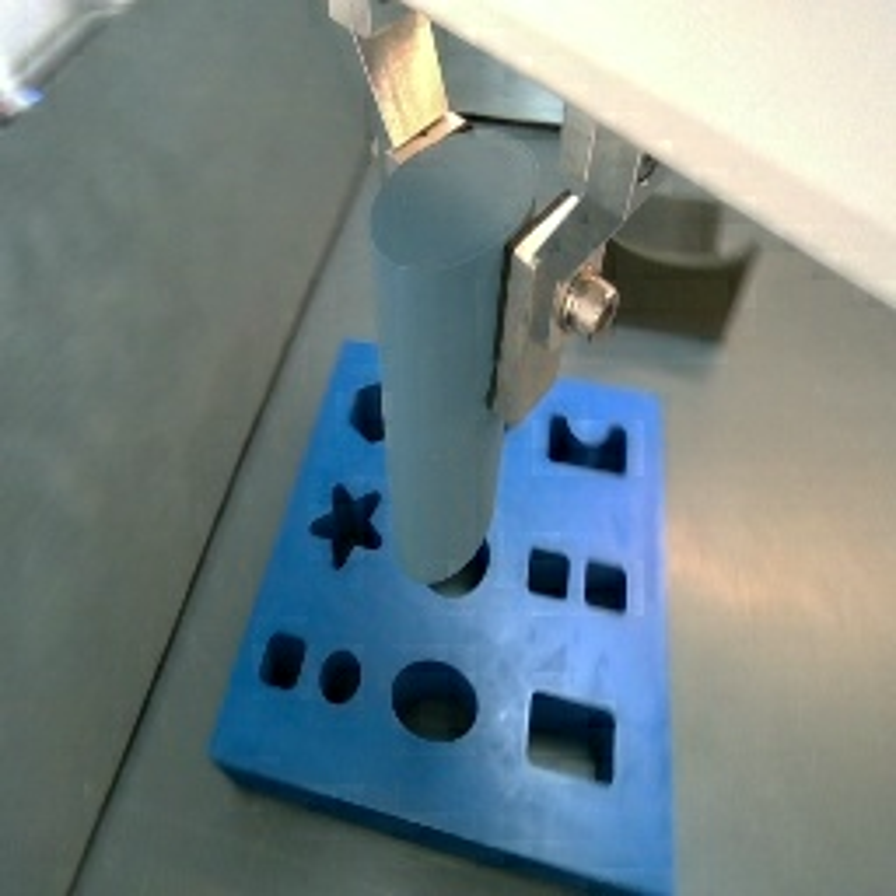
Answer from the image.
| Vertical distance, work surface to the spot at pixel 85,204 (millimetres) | 125 |
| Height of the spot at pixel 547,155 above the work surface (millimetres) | 0 |
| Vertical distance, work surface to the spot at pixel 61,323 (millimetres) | 107 |
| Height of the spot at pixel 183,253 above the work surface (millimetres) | 79 |
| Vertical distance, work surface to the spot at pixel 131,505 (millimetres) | 46 |
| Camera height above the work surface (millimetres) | 340 |
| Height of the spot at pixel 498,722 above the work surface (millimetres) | 49 |
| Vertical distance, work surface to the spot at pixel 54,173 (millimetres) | 141 |
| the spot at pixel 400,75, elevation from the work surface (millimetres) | 280 |
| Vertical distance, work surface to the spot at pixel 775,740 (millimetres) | 0 |
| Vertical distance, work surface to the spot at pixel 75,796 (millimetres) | 17 |
